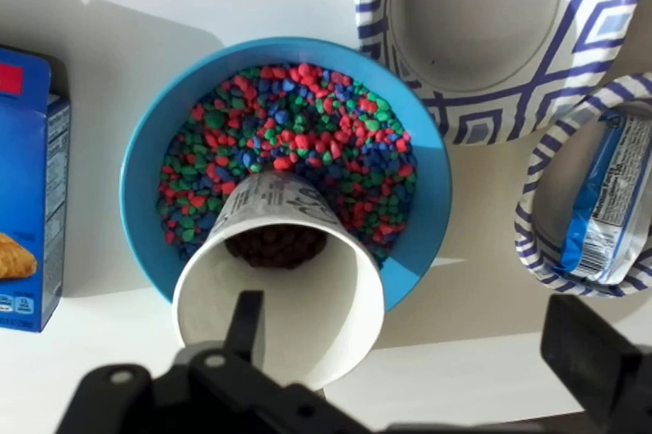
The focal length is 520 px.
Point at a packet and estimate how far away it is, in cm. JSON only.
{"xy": [620, 190], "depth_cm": 33.0}
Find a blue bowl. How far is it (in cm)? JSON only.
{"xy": [273, 50], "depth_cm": 24.7}
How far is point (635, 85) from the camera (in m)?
0.29
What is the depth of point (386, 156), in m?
0.29
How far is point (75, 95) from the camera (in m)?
0.30
